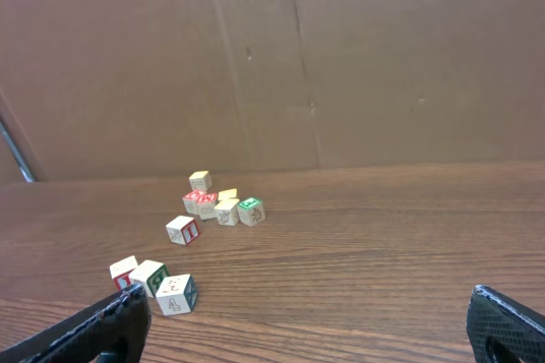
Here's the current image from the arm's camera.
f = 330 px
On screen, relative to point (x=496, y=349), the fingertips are higher.
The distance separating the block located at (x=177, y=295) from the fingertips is 29.5 cm.
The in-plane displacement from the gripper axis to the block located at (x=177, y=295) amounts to 13.6 cm left and 17.9 cm down.
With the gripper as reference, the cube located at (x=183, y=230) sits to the left.
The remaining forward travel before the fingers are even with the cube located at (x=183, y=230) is 32.6 cm.
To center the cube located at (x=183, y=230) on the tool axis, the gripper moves 17.7 cm left and 18.7 cm down.
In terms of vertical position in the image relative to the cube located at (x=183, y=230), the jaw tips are further down.
